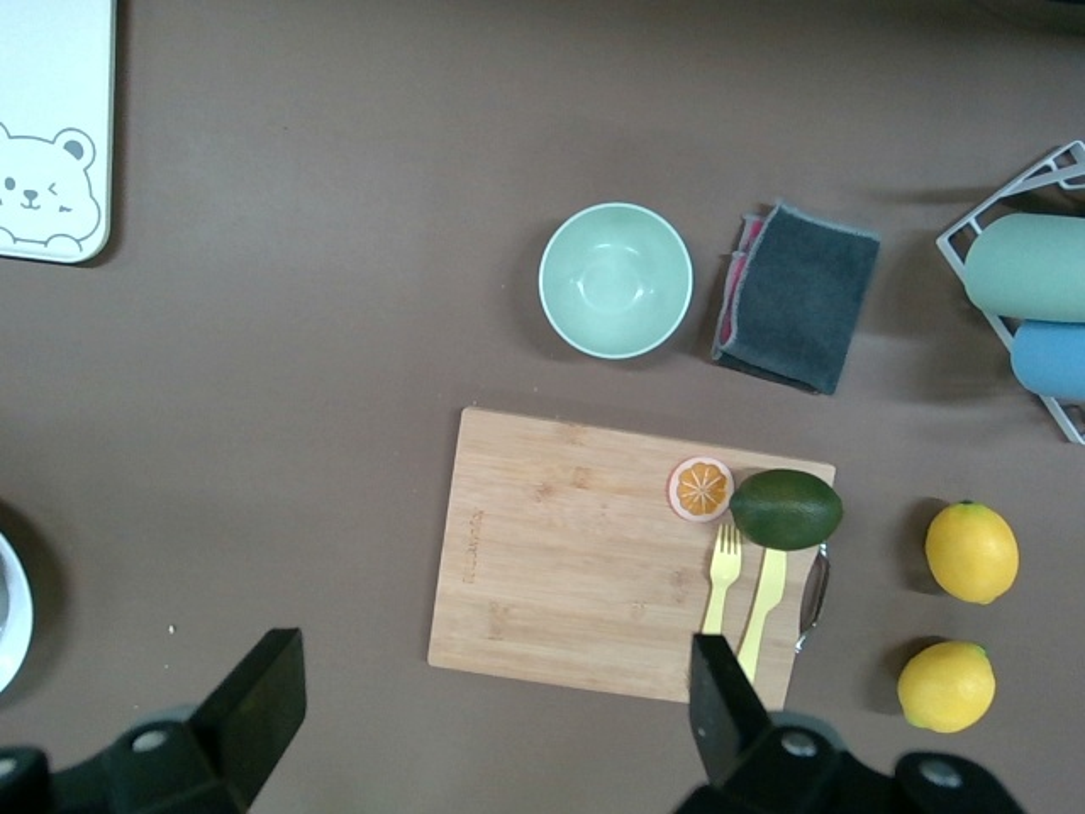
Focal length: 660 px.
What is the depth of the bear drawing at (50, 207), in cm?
54.9
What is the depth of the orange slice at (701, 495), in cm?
58.8
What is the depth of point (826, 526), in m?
0.516
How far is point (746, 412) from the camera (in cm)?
57.9
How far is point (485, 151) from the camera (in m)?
0.554
